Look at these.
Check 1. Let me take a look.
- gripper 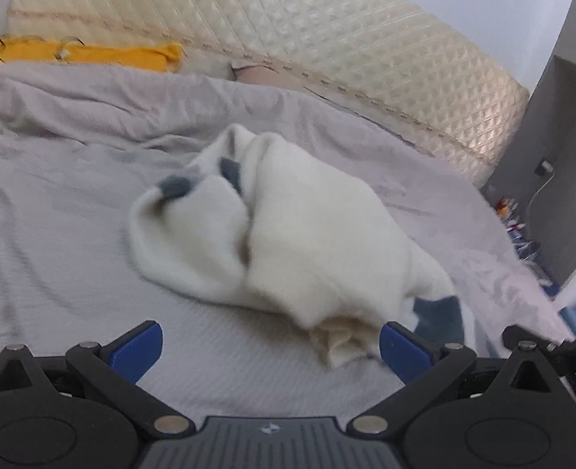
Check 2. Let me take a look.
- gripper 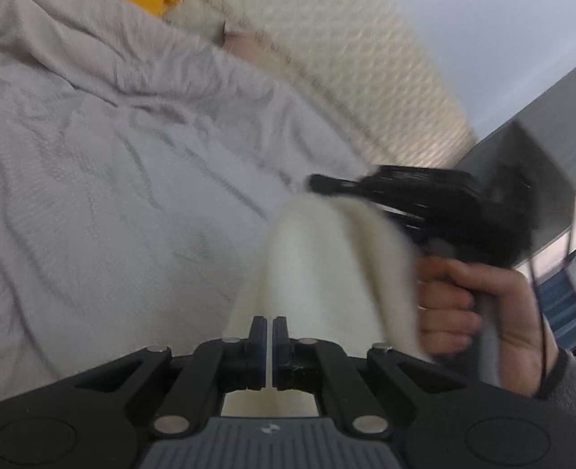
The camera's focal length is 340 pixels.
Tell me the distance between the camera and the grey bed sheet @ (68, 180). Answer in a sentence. Seen from the camera, the grey bed sheet @ (68, 180) lies at a depth of 11.4 inches.
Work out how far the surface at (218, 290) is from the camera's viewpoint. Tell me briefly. The depth at the surface at (218, 290) is 14.4 inches.
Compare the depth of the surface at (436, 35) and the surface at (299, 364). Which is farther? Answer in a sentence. Of the pair the surface at (436, 35) and the surface at (299, 364), the one farther out is the surface at (436, 35).
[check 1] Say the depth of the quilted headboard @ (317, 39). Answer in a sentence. From where the picture was taken, the quilted headboard @ (317, 39) is about 32.8 inches away.
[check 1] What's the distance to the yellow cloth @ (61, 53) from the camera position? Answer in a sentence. By my estimate, the yellow cloth @ (61, 53) is 23.5 inches from the camera.
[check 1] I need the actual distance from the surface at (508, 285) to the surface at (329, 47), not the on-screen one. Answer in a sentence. The real-world distance between the surface at (508, 285) and the surface at (329, 47) is approximately 30.2 inches.
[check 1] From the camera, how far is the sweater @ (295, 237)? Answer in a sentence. Looking through the camera, the sweater @ (295, 237) is about 12.7 inches away.
